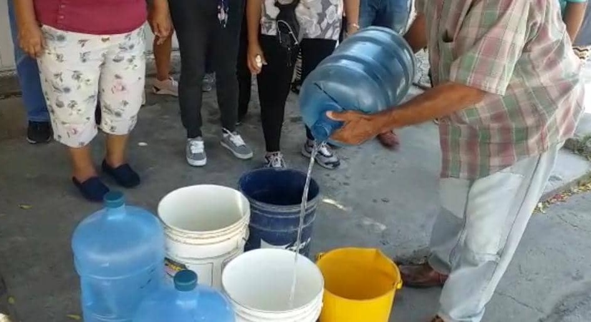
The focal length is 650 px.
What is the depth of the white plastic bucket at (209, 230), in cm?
202.1
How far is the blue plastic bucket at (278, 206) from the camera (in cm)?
224.0
